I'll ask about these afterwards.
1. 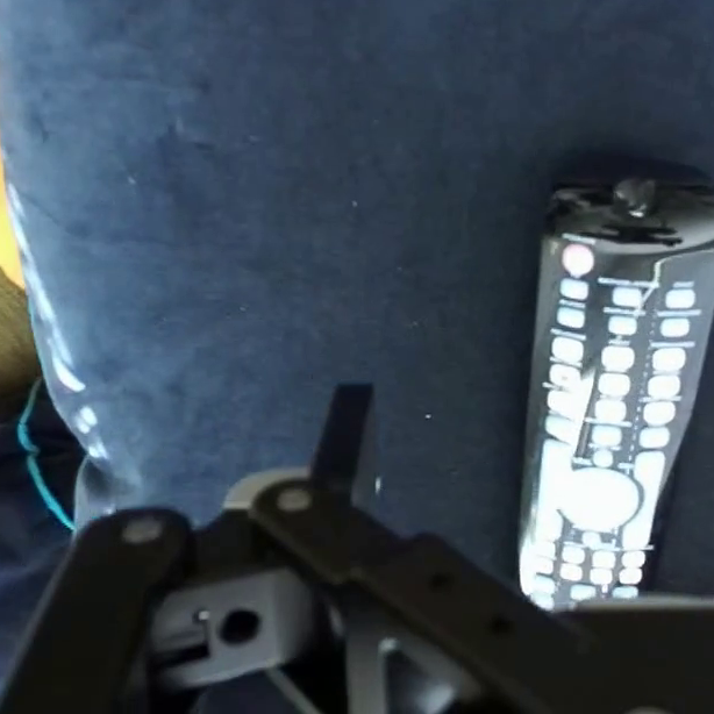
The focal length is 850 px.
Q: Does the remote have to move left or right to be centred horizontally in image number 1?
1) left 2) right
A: 1)
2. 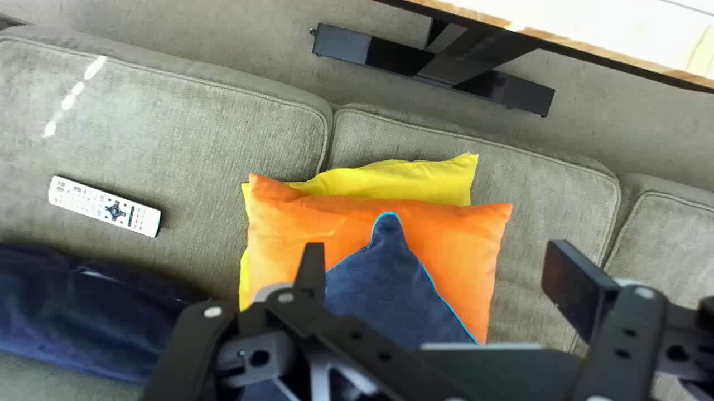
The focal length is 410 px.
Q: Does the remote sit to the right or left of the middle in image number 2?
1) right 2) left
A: 2)
